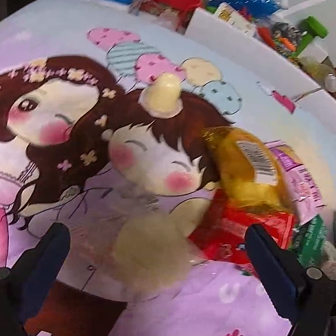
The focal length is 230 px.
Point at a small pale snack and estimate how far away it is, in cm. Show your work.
Pixel: (162, 94)
Edges: (148, 113), (181, 83)
Size in the image = √((181 − 148)² + (113 − 83)²) = 45 px
Real size ≈ 4.6 cm
Depth = focal length × real size / size in the image = 230 × 4.6 / 45 = 23.5 cm
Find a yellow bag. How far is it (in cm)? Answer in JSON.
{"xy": [246, 163], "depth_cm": 17.8}
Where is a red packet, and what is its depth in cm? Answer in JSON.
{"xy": [235, 231], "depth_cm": 16.6}
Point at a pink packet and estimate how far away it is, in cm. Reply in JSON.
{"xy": [302, 182], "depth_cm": 21.2}
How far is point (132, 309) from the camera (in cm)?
15.1
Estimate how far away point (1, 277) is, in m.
0.063
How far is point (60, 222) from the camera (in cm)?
16.6
